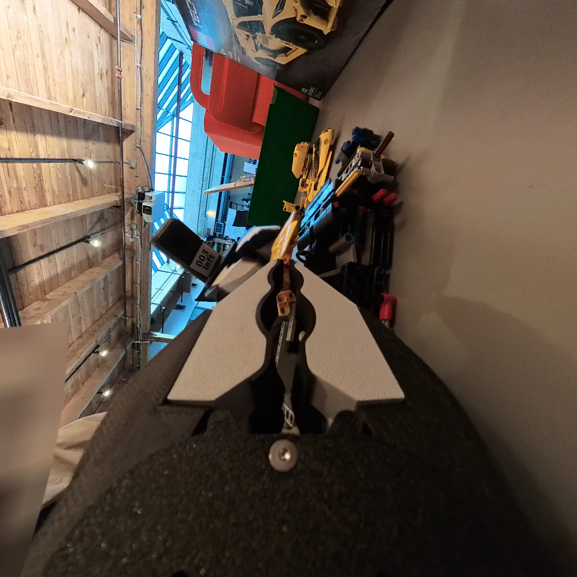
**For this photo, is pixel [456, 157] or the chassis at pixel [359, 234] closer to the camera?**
Pixel [456, 157]

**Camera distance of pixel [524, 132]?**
~9.0 cm

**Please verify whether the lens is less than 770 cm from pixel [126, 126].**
Yep

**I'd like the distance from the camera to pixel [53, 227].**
~354.9 cm

